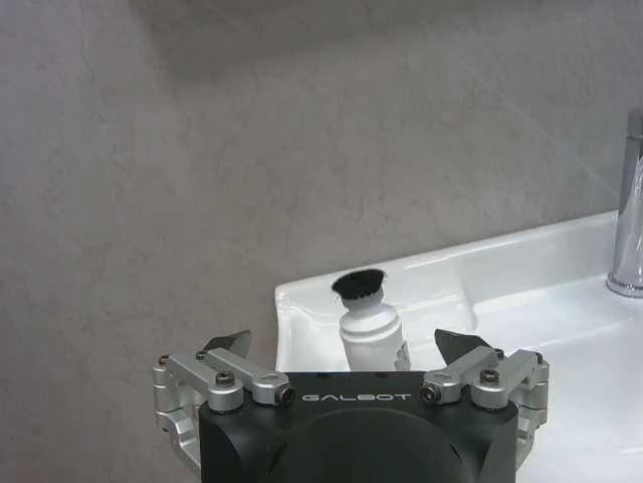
<question>Which one's nearer, the black cap at pixel (359, 284) or the surface at (215, 196)?</question>
<answer>the black cap at pixel (359, 284)</answer>
<question>Which has the lower depth value, the surface at (91, 309) or the surface at (588, 56)?</question>
<answer>the surface at (588, 56)</answer>
<question>Is the surface at (233, 31) further away from the camera than the surface at (12, 327)?</question>
<answer>no</answer>
<question>Camera distance of the surface at (476, 180)? Roughly is fine.</question>
<answer>~45 cm</answer>
<question>does the camera sit more than 80 cm from the surface at (213, 317)</question>
<answer>no</answer>
<question>distance the black cap at pixel (359, 284) and the surface at (12, 327)
Roughly is fine.</question>
<answer>~49 cm</answer>
